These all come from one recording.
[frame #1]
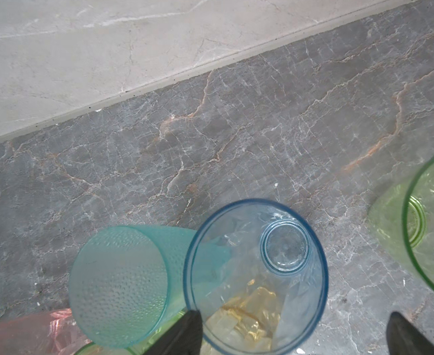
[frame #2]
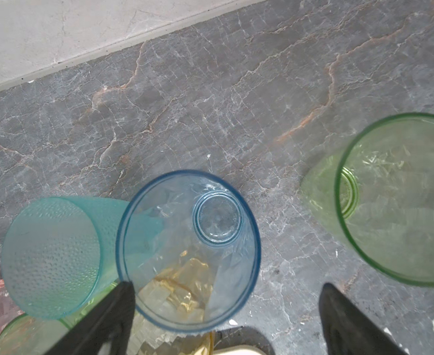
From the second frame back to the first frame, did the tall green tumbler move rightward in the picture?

Yes.

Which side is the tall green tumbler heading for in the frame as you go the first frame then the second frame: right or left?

Left.

